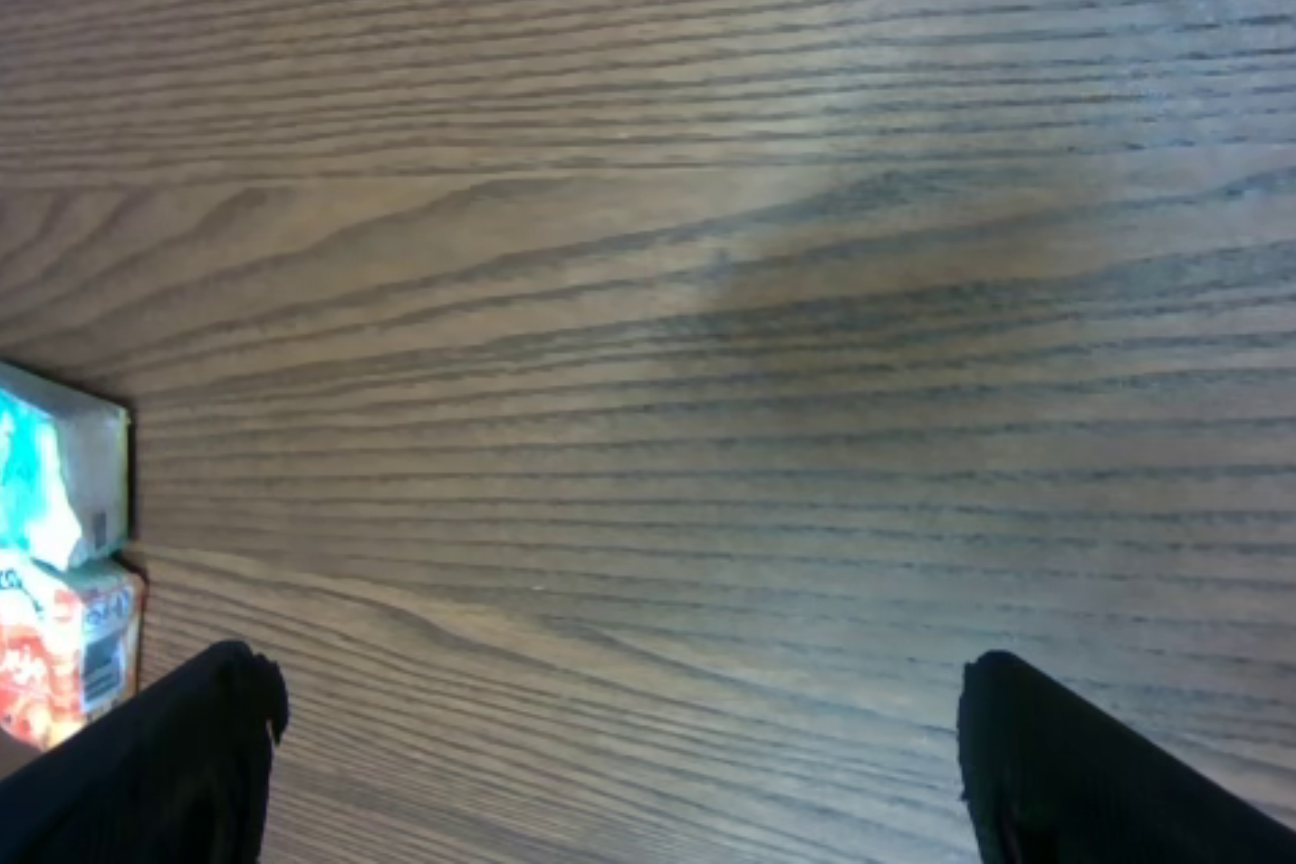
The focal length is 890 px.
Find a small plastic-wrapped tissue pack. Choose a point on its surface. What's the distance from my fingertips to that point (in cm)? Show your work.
Where the fingertips would meet: pixel (634, 695), depth ≈ 9.5 cm
Small plastic-wrapped tissue pack: pixel (25, 438), depth ≈ 27.5 cm
Ahead = object depth − fingertip depth = 27.5 − 9.5 = 18.0 cm
Right of the fingertips ≈ -19.2 cm
Down from the fingertips ≈ -1.4 cm
Straight-line distance = √(ahead² + right² + down²) = √(18.0² + (-19.2)² + (-1.4)²) = 26.4 cm
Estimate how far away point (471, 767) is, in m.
0.27
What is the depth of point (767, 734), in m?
0.23
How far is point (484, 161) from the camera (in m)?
0.23
